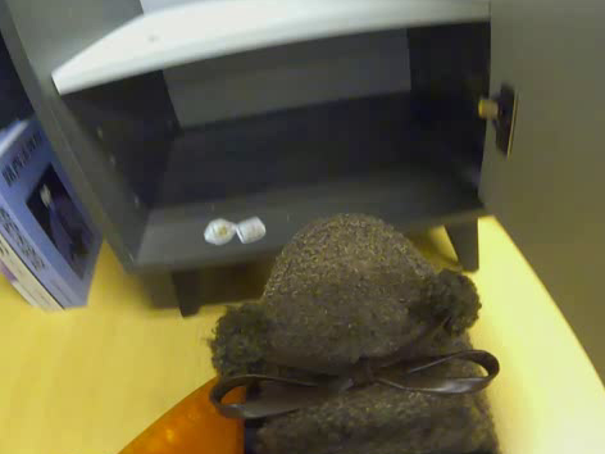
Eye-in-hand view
Camera distance of the pale wooden counter @ (36, 390) in centimetres?
38.7cm.
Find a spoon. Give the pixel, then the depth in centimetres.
This image doesn't seem to have a spoon in it.
Can you tell how far the surface at (582, 300) is from the camera in centimetres?
22.4cm.
